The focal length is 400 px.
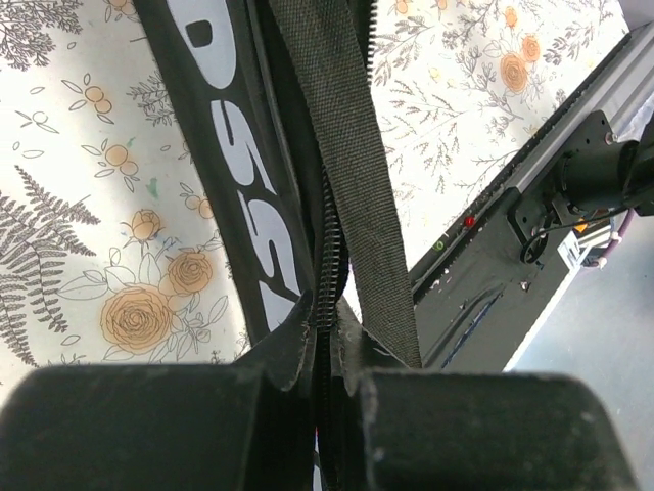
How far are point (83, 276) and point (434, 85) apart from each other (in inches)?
12.21

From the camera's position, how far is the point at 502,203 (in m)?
0.387

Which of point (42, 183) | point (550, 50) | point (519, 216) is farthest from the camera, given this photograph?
point (550, 50)

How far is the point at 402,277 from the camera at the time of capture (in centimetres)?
11.4

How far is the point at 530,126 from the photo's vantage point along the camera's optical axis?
41.0 centimetres

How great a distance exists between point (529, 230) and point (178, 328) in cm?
33.3

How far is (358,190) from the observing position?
10.8cm

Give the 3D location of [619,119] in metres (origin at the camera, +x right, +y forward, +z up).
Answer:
(0.357, 0.482, 0.159)

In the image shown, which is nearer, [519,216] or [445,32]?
[445,32]

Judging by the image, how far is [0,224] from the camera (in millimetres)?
210

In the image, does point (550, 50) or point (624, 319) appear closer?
point (550, 50)

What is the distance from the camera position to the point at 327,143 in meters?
0.106

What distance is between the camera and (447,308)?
0.351m

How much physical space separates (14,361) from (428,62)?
36.7 centimetres

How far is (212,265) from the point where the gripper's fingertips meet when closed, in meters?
0.134

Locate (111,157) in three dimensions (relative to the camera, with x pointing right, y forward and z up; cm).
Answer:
(-12.9, 23.5, 5.5)

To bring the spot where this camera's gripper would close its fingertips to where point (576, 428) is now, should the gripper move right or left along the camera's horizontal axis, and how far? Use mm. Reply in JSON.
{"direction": "right", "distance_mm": 21}

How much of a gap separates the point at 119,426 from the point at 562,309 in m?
0.478

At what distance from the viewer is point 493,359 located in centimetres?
37.1

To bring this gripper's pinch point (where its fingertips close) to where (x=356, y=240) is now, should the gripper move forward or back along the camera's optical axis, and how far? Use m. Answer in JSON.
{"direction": "back", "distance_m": 0.039}

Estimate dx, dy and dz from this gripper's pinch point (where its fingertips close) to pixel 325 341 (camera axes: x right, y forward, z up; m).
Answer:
(0.001, -0.053, -0.003)

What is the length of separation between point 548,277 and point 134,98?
0.402 m

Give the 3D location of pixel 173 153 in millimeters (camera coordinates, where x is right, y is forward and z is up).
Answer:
(-98, 250, 60)

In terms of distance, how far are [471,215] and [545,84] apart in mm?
180

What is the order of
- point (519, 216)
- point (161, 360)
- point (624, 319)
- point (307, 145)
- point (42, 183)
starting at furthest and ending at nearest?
point (624, 319)
point (519, 216)
point (161, 360)
point (42, 183)
point (307, 145)

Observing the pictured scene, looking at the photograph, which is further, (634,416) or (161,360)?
(634,416)

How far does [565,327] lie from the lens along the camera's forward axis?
1.394 ft
